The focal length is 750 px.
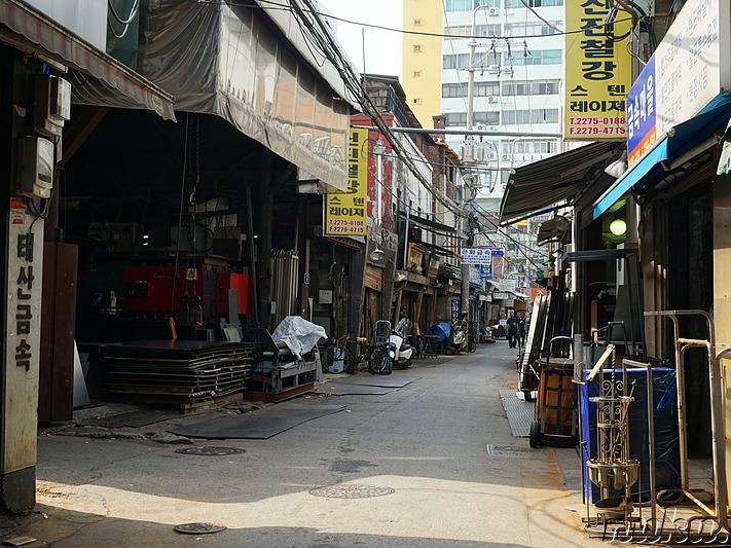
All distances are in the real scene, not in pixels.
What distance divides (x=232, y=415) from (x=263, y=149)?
6.91 metres

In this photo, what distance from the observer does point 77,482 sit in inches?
292

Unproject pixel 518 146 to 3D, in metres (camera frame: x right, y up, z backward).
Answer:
(15.54, 12.93, -75.76)

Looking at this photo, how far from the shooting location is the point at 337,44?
1609 centimetres

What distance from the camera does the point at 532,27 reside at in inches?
2832

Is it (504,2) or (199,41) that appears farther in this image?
(504,2)

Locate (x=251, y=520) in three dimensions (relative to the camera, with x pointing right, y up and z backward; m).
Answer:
(-0.93, -2.02, -6.16)

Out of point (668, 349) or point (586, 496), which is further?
point (668, 349)

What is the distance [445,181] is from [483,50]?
1213 inches

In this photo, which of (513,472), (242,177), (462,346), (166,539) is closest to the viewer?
(166,539)

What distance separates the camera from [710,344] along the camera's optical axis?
5526mm

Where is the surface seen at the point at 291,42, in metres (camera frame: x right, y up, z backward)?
(-1.46, 4.56, -14.81)

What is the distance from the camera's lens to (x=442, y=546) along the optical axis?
544 centimetres

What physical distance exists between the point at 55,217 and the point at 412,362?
66.4ft

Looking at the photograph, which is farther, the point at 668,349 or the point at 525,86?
the point at 525,86

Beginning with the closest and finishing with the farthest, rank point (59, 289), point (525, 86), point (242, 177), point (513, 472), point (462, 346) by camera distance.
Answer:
1. point (513, 472)
2. point (59, 289)
3. point (242, 177)
4. point (462, 346)
5. point (525, 86)

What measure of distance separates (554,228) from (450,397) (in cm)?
606

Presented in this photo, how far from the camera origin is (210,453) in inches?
366

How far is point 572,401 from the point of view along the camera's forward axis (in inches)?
396

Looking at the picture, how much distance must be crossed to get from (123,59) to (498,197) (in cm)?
6383

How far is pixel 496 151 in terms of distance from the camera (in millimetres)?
55572

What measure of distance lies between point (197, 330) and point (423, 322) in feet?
83.7

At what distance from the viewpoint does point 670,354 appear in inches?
384
